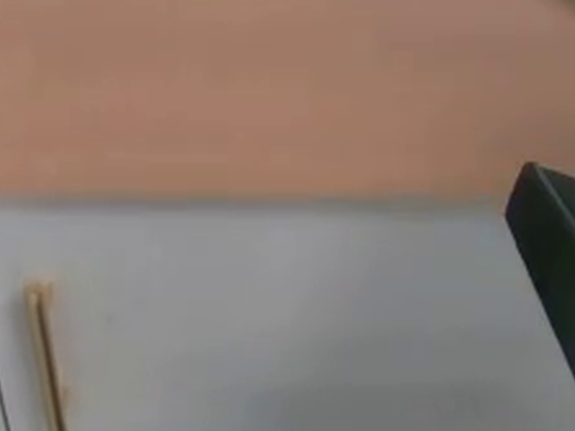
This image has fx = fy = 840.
Prompt: Give me the range from the camera to the point at [150, 383].
Response: It's about 52.1 cm away.

Prompt: Can you tell me which is farther away, the point at [139, 404] or the point at [8, 119]?
Response: The farther one is the point at [139, 404].

Prompt: Could you estimate how far the point at [116, 414] is from the camera?
Response: Roughly 54.7 cm from the viewpoint.

Prompt: the depth at the point at [332, 424]?
Response: It's about 57.3 cm away.

